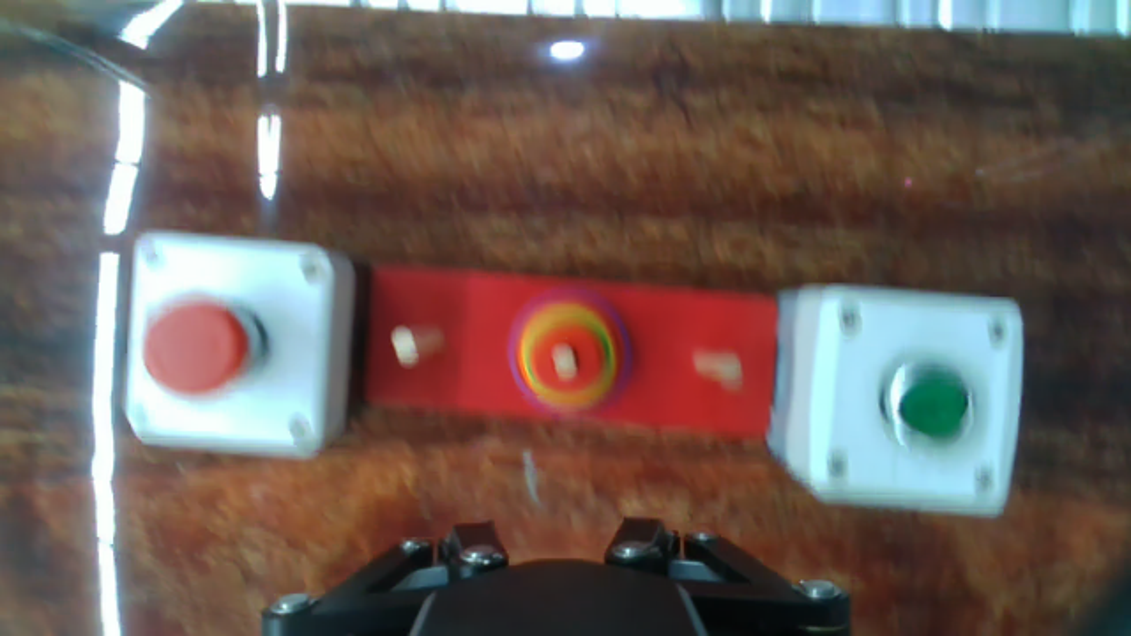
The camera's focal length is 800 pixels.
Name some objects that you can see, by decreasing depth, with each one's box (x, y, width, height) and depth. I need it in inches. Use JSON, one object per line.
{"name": "red wooden peg board", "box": [366, 267, 412, 171], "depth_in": 13.8}
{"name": "colorful stacking ring", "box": [509, 292, 122, 120], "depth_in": 11.6}
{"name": "white box with green button", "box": [767, 286, 256, 230], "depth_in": 11.1}
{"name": "white box with red button", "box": [124, 231, 231, 227], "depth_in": 10.5}

